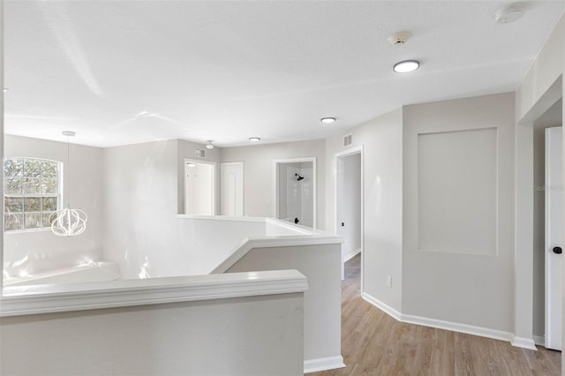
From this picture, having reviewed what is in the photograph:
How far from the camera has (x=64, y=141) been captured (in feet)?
17.7

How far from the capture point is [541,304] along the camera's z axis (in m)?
2.73

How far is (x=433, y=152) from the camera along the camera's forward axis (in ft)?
10.4

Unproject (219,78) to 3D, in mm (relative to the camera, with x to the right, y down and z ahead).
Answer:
(-554, -957, 2490)

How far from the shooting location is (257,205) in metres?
5.89

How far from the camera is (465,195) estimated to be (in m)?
3.02

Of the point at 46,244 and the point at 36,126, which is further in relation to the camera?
the point at 46,244

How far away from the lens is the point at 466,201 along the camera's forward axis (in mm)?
3018

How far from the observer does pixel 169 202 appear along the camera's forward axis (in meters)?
5.25

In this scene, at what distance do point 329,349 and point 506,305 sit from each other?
187cm

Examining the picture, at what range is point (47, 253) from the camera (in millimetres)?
5262

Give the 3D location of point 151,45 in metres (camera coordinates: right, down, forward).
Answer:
(-0.89, -0.97, 1.92)

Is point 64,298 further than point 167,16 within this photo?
No

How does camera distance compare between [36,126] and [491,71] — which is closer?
[491,71]

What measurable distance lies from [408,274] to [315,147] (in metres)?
2.92

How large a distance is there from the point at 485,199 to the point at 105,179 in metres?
6.66

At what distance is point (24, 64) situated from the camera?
2.18 metres

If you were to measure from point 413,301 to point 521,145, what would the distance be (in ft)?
6.30

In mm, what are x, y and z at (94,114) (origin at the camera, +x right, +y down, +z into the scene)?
(-2374, -928, 3574)

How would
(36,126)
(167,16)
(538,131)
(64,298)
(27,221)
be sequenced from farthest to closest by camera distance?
(27,221) → (36,126) → (538,131) → (167,16) → (64,298)

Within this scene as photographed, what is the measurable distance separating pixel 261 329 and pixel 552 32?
7.97 ft

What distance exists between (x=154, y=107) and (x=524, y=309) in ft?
14.3

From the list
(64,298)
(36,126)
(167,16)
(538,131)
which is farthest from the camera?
(36,126)
